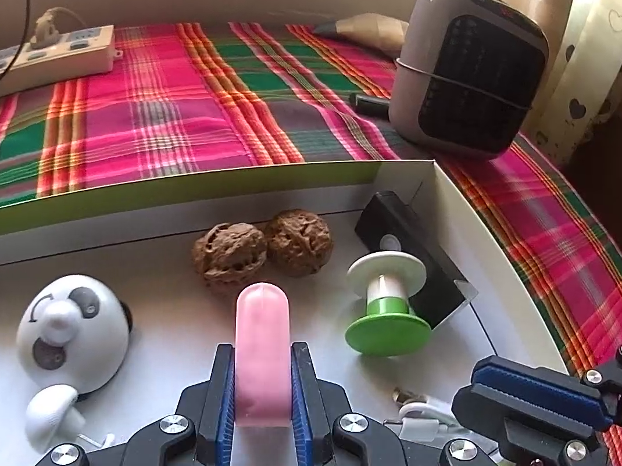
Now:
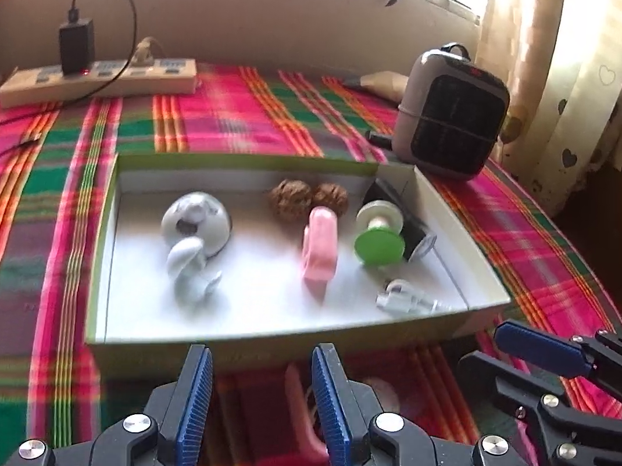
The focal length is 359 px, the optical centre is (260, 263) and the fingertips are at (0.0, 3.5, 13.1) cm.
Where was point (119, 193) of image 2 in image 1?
out of view
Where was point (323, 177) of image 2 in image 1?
[288, 196]
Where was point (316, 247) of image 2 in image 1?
[250, 379]
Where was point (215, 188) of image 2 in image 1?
[112, 239]
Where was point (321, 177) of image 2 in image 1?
[286, 197]
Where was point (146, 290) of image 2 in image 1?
[17, 456]
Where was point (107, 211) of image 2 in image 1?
out of view
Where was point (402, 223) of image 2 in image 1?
[424, 278]
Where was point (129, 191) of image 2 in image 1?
out of view
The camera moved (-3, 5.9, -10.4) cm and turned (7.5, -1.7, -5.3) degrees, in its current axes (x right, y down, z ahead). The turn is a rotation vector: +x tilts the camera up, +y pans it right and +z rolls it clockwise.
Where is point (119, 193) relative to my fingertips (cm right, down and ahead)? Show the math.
In image 1: out of view, so can't triangulate
Depth by eye: about 23.5 cm
Right of the camera: about -9.9 cm
Down from the camera: about -4.9 cm
From the fingertips = (right, down, depth) - fingertips = (-9.9, -4.9, 23.5) - (0.0, 3.5, 13.1) = (-9.9, -8.4, 10.4) cm
Would closing now pinch that exact spot? no
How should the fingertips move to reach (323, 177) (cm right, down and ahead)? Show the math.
In image 1: (288, 196)
Lens distortion: small
Without the rotation = (288, 196) rotated by (-7.5, 1.7, 5.3) degrees = (302, 247)
Parallax in y = 247 - 177 = 70 px
Pixels from centre = 247 - 263 = -16 px
Depth = (focal length * move down - pixels from centre * move ahead) / parallax = (359 * 5.9 - (-16) * (-10.4)) / 70 = (2118.1 - 166.4) / 70 = 1951.7 / 70 = 27.9 cm
Right of the camera: about 5.1 cm
Down from the camera: about -6.9 cm
From the fingertips = (right, down, depth) - fingertips = (5.1, -6.9, 27.9) - (0.0, 3.5, 13.1) = (5.1, -10.4, 14.8) cm
Would closing now pinch that exact spot? no
